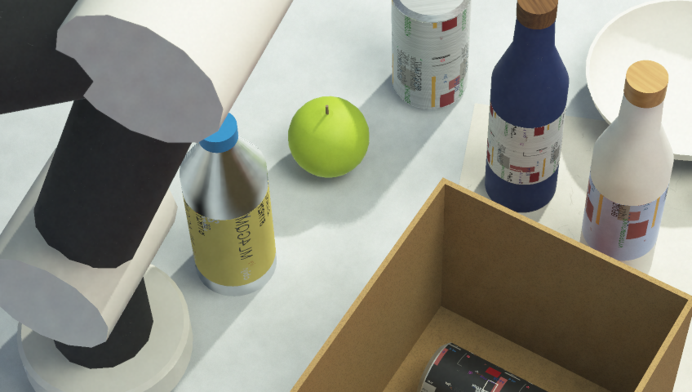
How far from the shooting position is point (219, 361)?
1369 mm

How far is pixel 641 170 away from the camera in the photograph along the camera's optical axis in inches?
50.23

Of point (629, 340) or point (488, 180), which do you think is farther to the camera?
point (488, 180)

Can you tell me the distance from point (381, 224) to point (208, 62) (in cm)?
53.4

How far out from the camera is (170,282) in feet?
4.499

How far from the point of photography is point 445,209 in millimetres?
1277

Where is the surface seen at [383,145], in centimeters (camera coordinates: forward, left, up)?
(148.7, -3.2, 4.3)

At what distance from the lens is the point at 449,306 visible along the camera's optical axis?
54.42 inches

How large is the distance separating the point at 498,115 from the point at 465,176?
120 millimetres

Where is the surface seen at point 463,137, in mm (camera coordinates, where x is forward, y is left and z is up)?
(1489, -100, 50)

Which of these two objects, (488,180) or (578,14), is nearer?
(488,180)

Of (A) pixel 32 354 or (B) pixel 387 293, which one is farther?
(A) pixel 32 354

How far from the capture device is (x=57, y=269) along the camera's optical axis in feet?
3.898

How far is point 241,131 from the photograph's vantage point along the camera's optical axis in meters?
1.500

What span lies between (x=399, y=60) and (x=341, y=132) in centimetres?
9.3

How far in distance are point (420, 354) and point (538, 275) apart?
13.9 centimetres

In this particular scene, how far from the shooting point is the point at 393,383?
1.350 meters
